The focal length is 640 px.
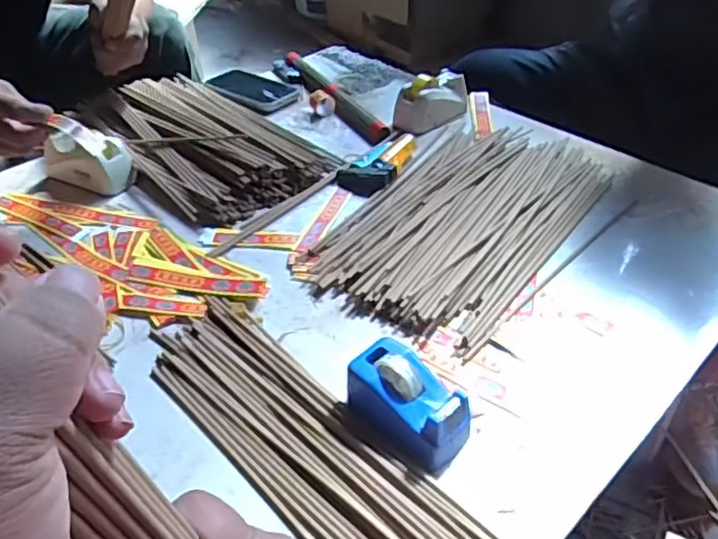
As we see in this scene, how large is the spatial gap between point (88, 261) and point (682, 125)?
97.7 cm

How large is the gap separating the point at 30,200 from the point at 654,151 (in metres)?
1.01

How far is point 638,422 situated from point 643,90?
0.79m

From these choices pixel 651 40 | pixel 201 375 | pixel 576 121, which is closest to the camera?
pixel 201 375

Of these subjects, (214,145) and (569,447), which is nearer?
(569,447)

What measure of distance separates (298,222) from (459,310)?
0.750 feet

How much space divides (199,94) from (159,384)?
0.56 metres

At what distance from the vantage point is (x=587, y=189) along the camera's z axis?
0.79 meters

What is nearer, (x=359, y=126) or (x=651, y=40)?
(x=359, y=126)

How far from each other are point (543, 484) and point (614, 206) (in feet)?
1.31

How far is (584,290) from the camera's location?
0.65 metres

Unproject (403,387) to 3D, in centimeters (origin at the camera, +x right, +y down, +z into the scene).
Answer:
(3.5, 9.3, 50.1)

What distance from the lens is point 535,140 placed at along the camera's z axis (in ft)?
2.85

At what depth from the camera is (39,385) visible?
137 mm

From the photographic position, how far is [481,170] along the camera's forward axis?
0.80 m

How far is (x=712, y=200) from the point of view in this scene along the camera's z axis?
2.530 ft

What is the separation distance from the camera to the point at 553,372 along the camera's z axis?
569 mm

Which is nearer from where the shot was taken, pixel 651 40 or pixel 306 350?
pixel 306 350

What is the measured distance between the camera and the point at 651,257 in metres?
0.69

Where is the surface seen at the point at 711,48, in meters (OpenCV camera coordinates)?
(0.563, -0.354, 1.024)

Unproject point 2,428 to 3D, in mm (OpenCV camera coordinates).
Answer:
(-73, 32, 130)

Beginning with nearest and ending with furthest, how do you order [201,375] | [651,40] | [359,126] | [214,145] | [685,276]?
[201,375] < [685,276] < [214,145] < [359,126] < [651,40]

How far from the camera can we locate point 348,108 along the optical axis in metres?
0.95
